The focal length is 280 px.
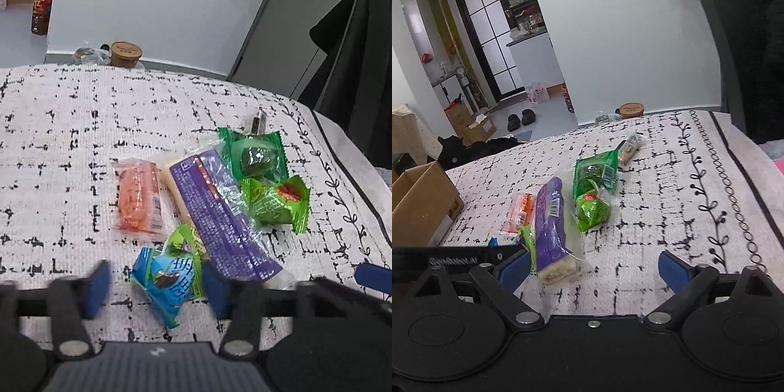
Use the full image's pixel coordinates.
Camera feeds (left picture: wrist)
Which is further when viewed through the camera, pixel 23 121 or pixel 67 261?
pixel 23 121

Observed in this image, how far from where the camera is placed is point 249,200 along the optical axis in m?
0.21

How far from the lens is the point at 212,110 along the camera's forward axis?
300 mm

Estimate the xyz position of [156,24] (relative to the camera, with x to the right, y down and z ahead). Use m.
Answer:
(-0.150, -0.760, 1.073)

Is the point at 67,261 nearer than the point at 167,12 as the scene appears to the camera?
Yes

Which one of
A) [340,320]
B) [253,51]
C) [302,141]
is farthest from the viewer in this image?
[253,51]

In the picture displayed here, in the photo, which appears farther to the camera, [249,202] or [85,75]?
[85,75]

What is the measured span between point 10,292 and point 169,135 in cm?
20.3

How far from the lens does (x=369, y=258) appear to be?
0.761 feet

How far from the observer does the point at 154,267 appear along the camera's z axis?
138 mm

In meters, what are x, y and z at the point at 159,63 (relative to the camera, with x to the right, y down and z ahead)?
(-0.155, -0.630, 1.223)

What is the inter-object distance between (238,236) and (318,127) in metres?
0.27

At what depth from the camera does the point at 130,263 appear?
169 mm

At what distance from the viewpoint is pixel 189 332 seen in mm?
156

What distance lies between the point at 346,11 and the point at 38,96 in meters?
0.57

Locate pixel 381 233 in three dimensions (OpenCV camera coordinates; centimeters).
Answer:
(21.1, 4.1, 26.4)

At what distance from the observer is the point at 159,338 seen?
0.483ft

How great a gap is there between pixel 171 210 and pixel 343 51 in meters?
0.38

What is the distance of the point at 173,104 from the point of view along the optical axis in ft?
0.89

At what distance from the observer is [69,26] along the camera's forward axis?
95.4cm

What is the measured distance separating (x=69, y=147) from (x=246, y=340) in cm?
20.1

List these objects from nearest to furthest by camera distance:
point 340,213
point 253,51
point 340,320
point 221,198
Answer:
point 340,320 < point 221,198 < point 340,213 < point 253,51

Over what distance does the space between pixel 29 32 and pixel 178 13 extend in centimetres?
89.1
